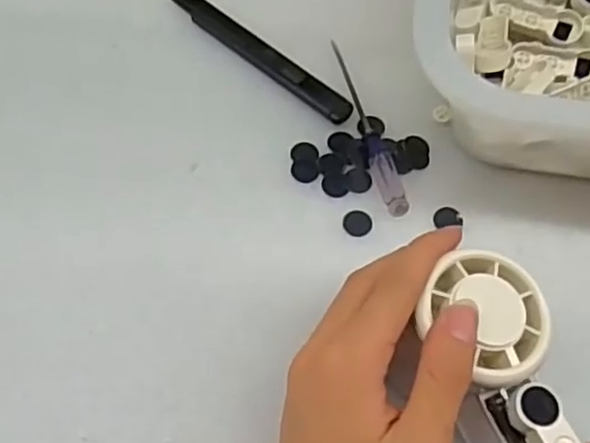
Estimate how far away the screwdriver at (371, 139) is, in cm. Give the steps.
Edge pixels: (334, 42), (400, 217)
Actual size parallel to the image plane: about 10.2 cm
Size in pixels = sqrt((400 - 334)^2 + (217 - 42)^2) = 187 px
Focal length: about 660 px
Depth = focal length * actual size / size in pixels = 660 * 10.2 / 187 = 36.0 cm
